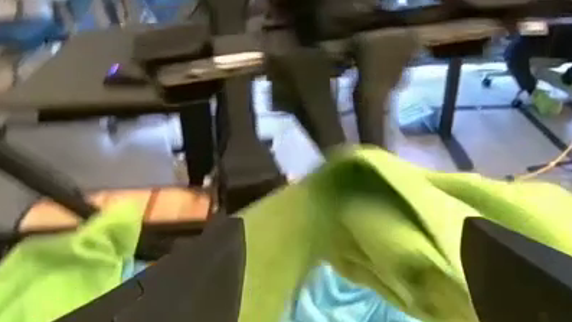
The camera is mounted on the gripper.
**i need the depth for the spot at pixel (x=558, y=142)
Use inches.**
106.8 in

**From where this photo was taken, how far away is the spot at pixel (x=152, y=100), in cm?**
104.0 cm

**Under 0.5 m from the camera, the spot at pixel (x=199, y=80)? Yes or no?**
yes

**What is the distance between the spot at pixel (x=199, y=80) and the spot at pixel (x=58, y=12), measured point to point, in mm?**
3187 mm

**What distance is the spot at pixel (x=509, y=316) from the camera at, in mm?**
83 mm

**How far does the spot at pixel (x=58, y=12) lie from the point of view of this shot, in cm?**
297.4 cm

